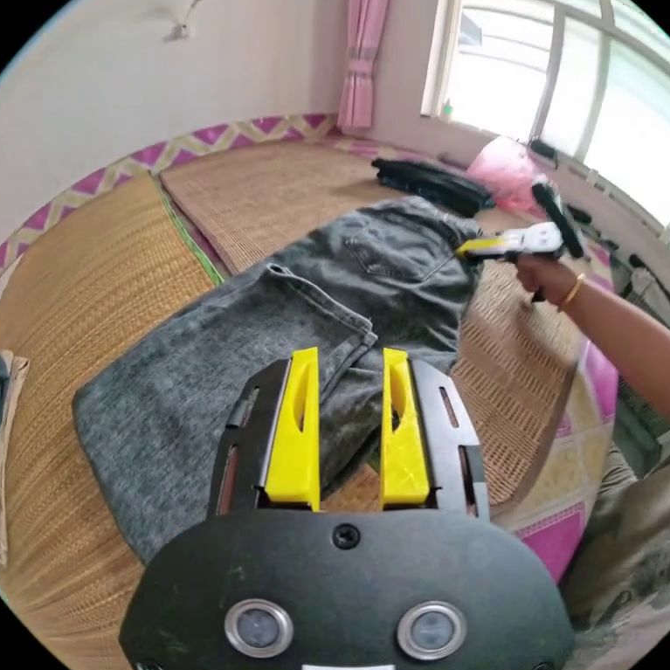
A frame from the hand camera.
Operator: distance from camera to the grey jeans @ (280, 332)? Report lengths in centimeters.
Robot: Approx. 24.7 cm
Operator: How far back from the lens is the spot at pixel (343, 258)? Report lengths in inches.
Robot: Approx. 13.3 in
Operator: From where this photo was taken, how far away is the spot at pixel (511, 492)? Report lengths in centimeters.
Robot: Approx. 14.6 cm
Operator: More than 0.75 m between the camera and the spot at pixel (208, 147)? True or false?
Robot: True
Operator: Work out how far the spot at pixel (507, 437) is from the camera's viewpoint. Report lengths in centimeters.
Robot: Approx. 17.8 cm
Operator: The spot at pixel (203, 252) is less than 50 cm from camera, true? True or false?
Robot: True
